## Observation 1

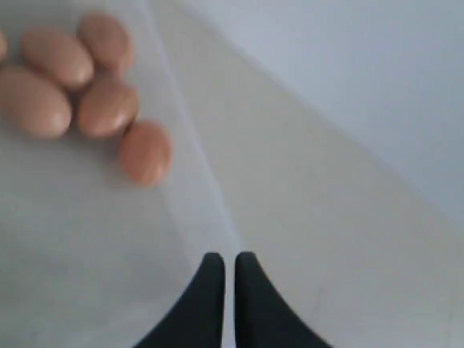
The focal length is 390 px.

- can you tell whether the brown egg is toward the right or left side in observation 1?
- left
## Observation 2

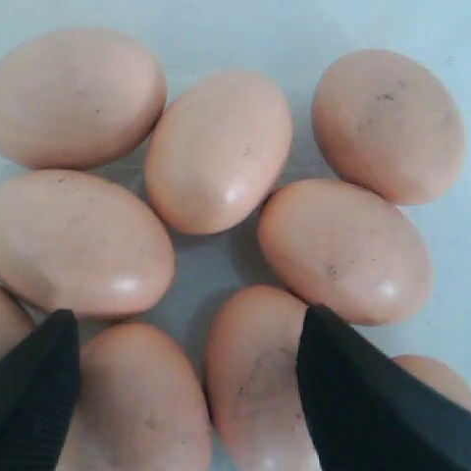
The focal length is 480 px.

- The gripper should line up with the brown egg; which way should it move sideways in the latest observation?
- right
